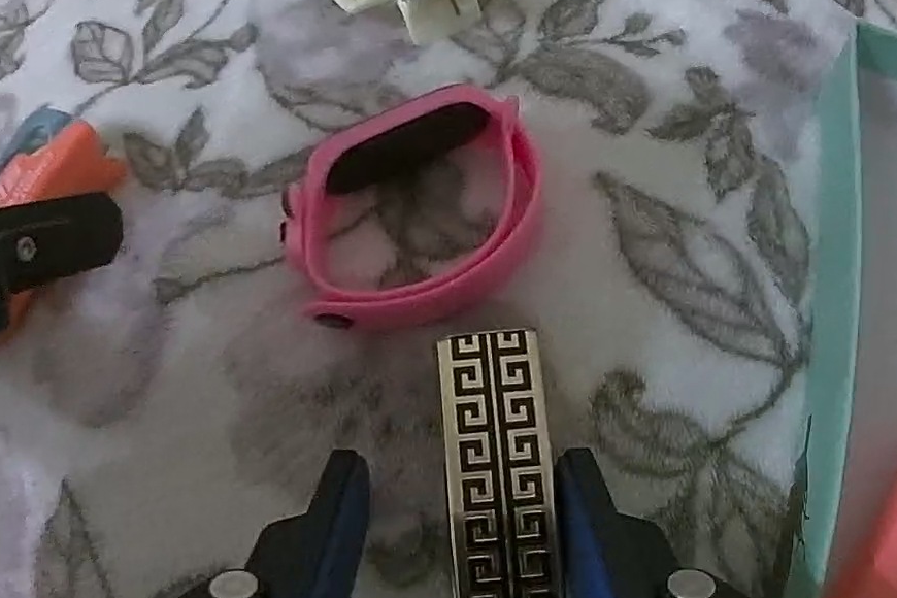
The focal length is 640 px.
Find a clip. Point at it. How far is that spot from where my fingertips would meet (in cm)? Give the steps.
Where the fingertips would meet: at (459, 476), depth ≈ 12.9 cm
Clip: at (505, 532), depth ≈ 10.4 cm
Forward = object depth - fingertip depth = 10.4 - 12.9 = -2.5 cm
Right of the fingertips ≈ 0.8 cm
Down from the fingertips ≈ 0.3 cm
Straight-line distance = √(forward² + right² + down²) = √((-2.5)² + 0.8² + 0.3²) = 2.6 cm
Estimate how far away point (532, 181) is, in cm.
13.6
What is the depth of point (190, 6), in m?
0.194
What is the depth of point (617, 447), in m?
0.123
